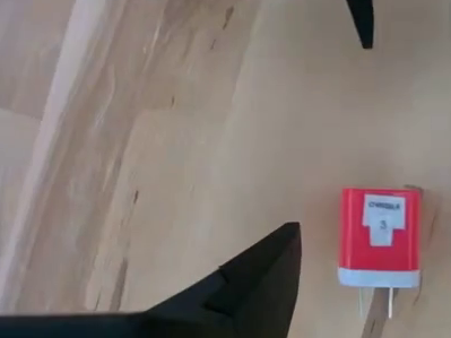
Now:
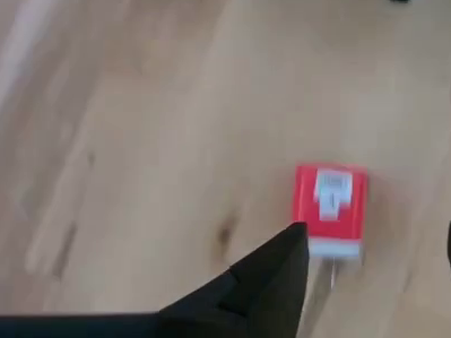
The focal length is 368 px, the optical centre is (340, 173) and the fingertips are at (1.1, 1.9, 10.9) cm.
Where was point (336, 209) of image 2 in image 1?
[388, 236]
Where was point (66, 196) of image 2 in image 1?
[115, 233]
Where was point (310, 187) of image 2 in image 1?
[358, 212]
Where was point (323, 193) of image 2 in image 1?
[373, 219]
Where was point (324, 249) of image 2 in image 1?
[379, 278]
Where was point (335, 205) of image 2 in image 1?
[387, 231]
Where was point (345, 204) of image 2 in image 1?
[398, 230]
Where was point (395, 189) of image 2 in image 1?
out of view
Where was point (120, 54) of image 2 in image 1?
[154, 91]
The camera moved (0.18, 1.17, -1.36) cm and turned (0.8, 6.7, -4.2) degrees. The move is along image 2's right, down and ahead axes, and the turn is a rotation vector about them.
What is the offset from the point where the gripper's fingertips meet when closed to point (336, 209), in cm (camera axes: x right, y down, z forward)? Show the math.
In image 1: (388, 236)
Lens distortion: small
Corrected for the turn = (388, 236) rotated by (-0.8, -6.7, 4.2) degrees = (340, 243)
Disparity in y = 243 − 209 = 34 px
Pixels from centre = 243 − 173 = 70 px
Depth = (focal length × move down − pixels from centre × move ahead) / disparity = (368 × 1.17 − 70 × (-1.36)) / 34 = (430.56 − (-95.2)) / 34 = 525.76 / 34 = 15.5 cm
Right of the camera = (x − centre x) × depth / focal length = (336 − 340) × 15.5 / 368 = -0.2 cm
Down from the camera = (y − centre y) × depth / focal length = (209 − 173) × 15.5 / 368 = 1.5 cm
Offset = (right, down, depth) − fingertips = (-0.2, 1.5, 15.5) − (1.1, 1.9, 10.9) = (-1.3, -0.4, 4.6) cm
Would closing now pinch that exact spot? no
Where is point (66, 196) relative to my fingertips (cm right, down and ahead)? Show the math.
In image 1: (115, 233)
Lens distortion: small
Corrected for the turn = (115, 233) rotated by (-0.8, -6.7, 4.2) degrees = (46, 224)
Disparity in y = 224 − 196 = 28 px
Pixels from centre = 224 − 173 = 51 px
Depth = (focal length × move down − pixels from centre × move ahead) / disparity = (368 × 1.17 − 51 × (-1.36)) / 28 = (430.56 − (-69.36)) / 28 = 499.92 / 28 = 17.9 cm
Right of the camera ≈ -13.5 cm
Down from the camera ≈ 1.1 cm
Offset = (right, down, depth) − fingertips = (-13.5, 1.1, 17.9) − (1.1, 1.9, 10.9) = (-14.6, -0.8, 7.0) cm
Would closing now pinch that exact spot? no
